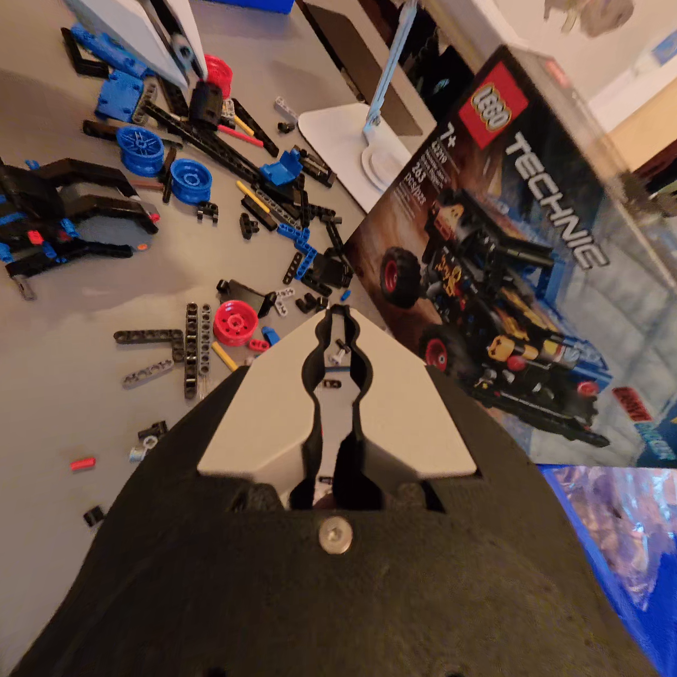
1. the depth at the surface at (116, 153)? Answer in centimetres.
23.2
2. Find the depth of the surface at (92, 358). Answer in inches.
7.2
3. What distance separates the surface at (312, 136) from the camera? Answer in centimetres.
34.5
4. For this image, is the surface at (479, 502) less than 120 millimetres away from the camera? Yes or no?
yes
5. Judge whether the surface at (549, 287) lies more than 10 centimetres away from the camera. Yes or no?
yes
